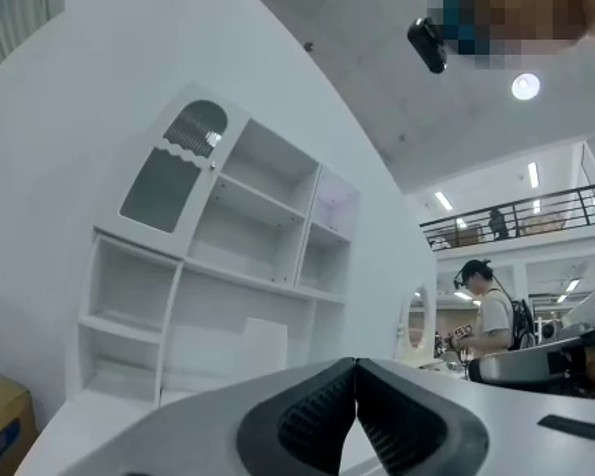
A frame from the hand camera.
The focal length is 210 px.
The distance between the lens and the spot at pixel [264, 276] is 100.7 centimeters.
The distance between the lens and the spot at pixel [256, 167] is 110.0 centimeters.
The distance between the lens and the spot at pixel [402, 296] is 160.2 centimeters.
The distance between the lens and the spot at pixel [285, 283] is 84.4 centimeters.
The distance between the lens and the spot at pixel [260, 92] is 124.2 centimeters.
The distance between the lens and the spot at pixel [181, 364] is 73.6 centimeters.
